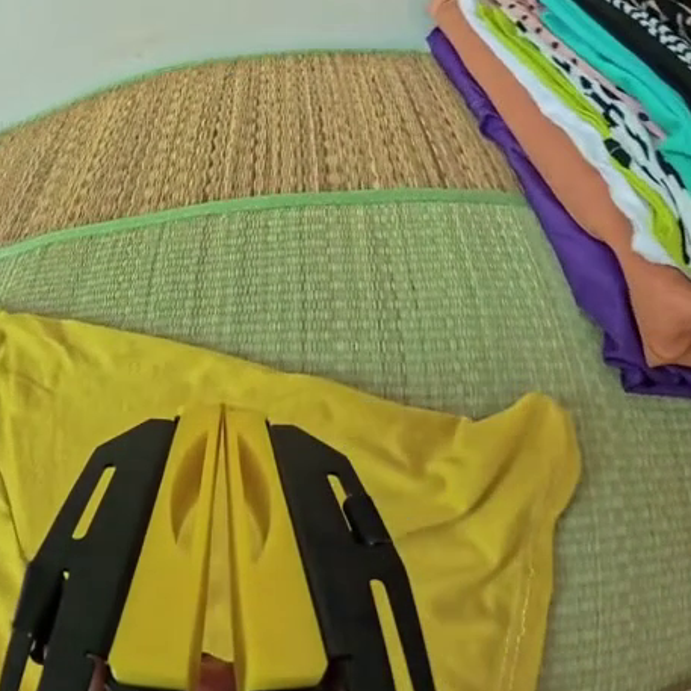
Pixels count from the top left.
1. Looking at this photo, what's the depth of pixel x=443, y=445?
20.6 cm
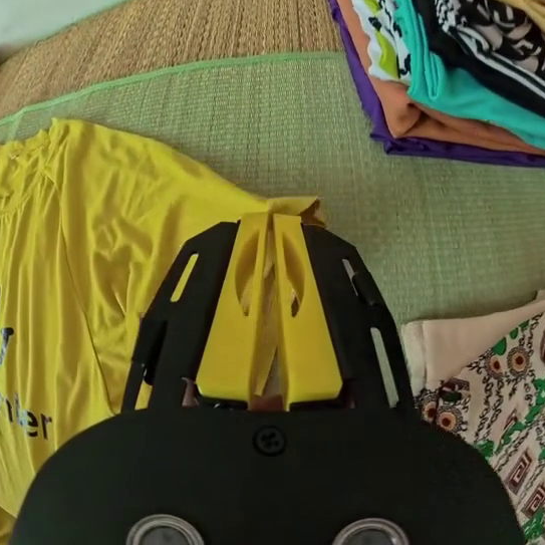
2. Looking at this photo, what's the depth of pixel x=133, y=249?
26.5 cm
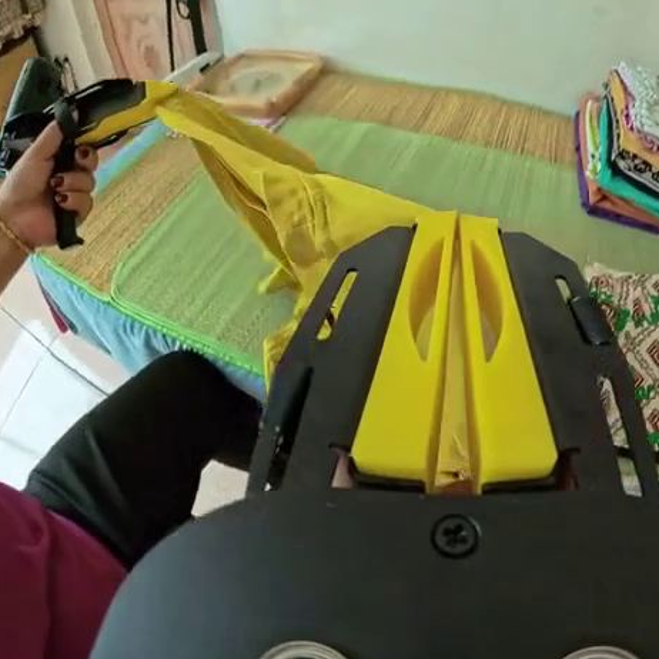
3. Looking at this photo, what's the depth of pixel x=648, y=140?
52.1 cm
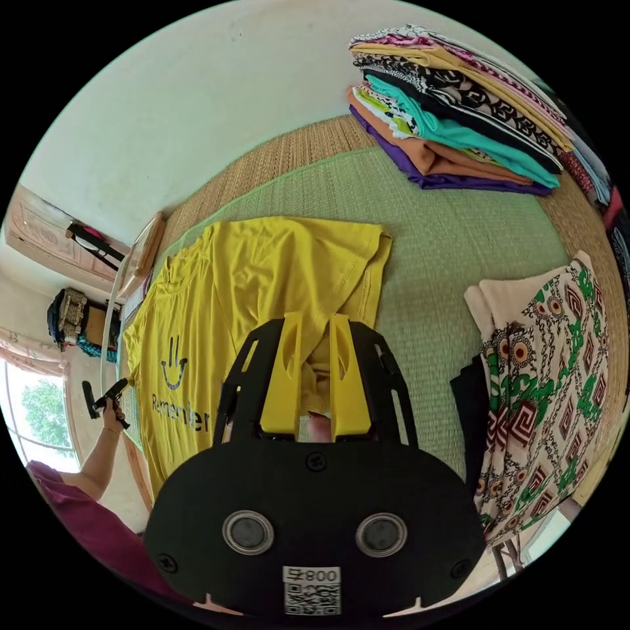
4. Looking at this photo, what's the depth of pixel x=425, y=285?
17.7 cm
